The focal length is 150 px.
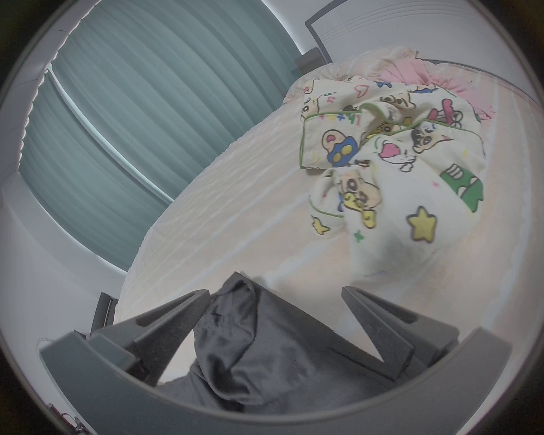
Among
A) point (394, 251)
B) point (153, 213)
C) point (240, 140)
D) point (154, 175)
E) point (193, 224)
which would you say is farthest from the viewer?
point (153, 213)

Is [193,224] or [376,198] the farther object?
[193,224]

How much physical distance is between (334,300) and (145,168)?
1.593 meters

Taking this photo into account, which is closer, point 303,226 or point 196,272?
point 303,226

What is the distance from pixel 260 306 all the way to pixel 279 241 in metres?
0.080

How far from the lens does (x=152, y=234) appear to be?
80.9 cm

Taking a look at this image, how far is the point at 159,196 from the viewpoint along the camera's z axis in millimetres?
1211

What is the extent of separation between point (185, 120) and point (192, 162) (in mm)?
372

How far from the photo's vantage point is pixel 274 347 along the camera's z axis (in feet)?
0.328

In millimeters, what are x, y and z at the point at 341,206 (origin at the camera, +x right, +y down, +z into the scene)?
(54, -8, 106)

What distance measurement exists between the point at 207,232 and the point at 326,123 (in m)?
0.304

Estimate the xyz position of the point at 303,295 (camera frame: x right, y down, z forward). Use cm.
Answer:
(2.9, 7.2, 12.5)

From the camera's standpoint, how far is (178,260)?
32.5 cm

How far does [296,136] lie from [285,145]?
0.038 meters

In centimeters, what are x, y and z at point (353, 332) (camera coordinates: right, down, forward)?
(6.2, 8.6, 8.4)

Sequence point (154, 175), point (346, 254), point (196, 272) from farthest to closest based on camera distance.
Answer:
point (154, 175)
point (196, 272)
point (346, 254)

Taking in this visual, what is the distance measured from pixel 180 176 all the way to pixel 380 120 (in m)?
1.474

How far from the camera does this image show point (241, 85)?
0.926 meters

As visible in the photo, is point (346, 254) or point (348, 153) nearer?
point (346, 254)

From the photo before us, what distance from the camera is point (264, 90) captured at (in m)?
0.998

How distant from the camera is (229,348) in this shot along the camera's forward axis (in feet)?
0.388

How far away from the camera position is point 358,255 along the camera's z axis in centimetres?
8.9

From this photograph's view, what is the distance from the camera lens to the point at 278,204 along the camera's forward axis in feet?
0.743
